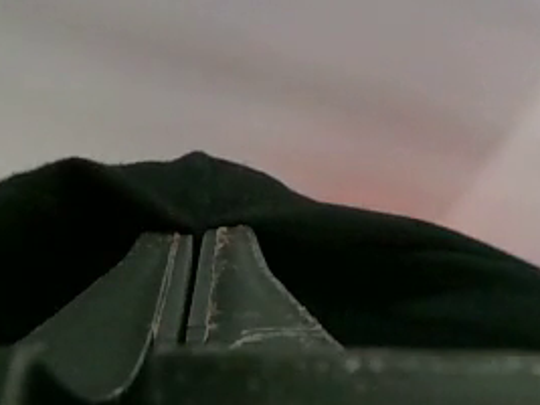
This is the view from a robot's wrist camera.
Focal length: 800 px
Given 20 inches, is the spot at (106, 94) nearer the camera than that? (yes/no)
No.
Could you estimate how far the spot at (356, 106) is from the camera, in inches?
Approx. 38.8 inches.
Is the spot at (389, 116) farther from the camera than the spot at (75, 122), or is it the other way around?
The spot at (389, 116).
